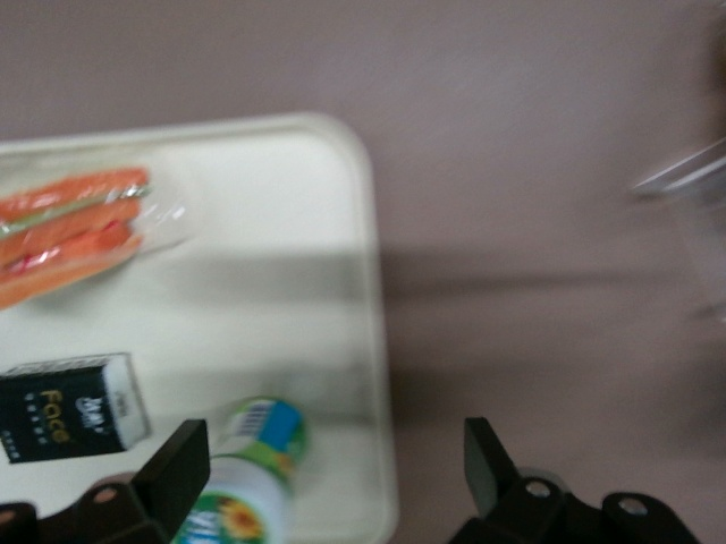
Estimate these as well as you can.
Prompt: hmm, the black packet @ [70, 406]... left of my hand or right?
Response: left

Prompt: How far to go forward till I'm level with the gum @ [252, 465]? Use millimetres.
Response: about 47 mm

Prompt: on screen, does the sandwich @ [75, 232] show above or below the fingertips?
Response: above

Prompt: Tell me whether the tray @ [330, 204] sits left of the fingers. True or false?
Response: true

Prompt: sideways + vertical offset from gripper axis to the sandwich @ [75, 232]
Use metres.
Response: 0.13 m to the left, 0.06 m up

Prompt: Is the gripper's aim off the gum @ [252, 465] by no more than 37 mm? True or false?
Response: false

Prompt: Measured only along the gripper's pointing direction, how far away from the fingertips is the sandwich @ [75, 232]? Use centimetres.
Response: about 6 cm

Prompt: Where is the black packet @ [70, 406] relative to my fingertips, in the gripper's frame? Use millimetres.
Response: 156 mm to the left, 32 mm down, 82 mm forward

